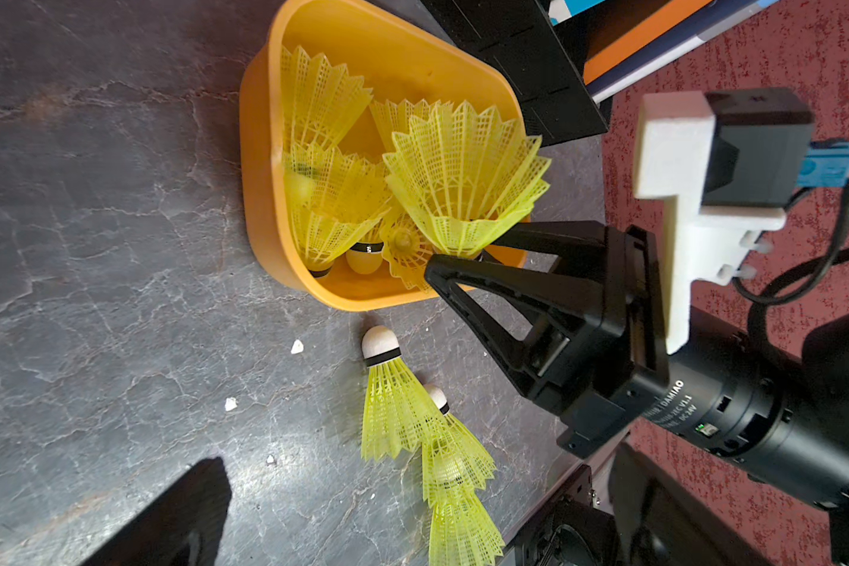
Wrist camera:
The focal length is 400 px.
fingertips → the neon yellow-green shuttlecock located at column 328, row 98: 19.0 centimetres
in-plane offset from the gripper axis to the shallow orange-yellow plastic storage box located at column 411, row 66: left 0.6 centimetres / up 6.6 centimetres
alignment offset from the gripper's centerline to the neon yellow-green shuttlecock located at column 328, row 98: left 5.1 centimetres / up 5.7 centimetres
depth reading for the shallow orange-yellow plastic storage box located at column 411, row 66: 29.6 centimetres
